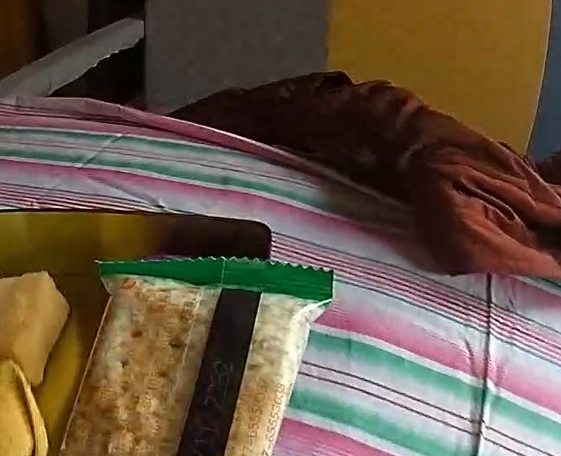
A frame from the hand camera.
The image puts the spot at (492, 55) at a depth of 0.809 meters.
From the viewpoint of this photo, the spot at (542, 356) is 0.302 meters away.
From the viewpoint of this photo, the spot at (64, 268) is 0.309 meters away.
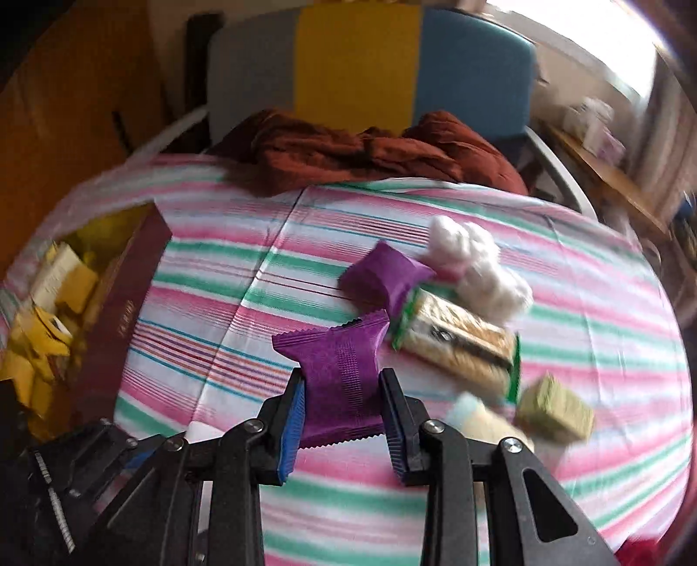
The image puts the spot at (520, 148) at a depth of 0.608 meters.
From the viewpoint of this photo, the spot at (541, 195) is 0.957 meters away.
From the viewpoint of this photo, the spot at (292, 348) is 0.119 meters away.
